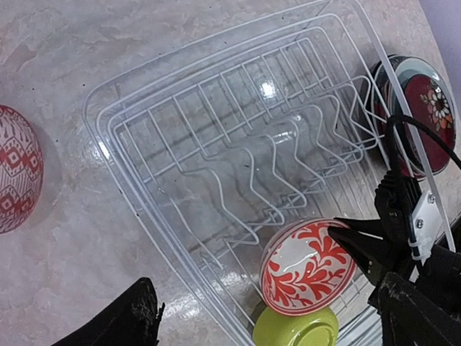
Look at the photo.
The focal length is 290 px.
how much further does the gripper need to advance to be level with the red patterned bowl seen at (20, 153)
A. 4.1 in
B. 13.9 in
C. 7.5 in
D. 25.7 in
Answer:
A. 4.1 in
I need the approach-axis distance from the fingertips to the dish rack seen at (240, 136).
A. 10.0 in
B. 6.4 in
Answer:
A. 10.0 in
Determine whether the dish rack seen at (240, 136) is positioned to the right of the gripper in the frame.
A. Yes
B. No
Answer:
B. No
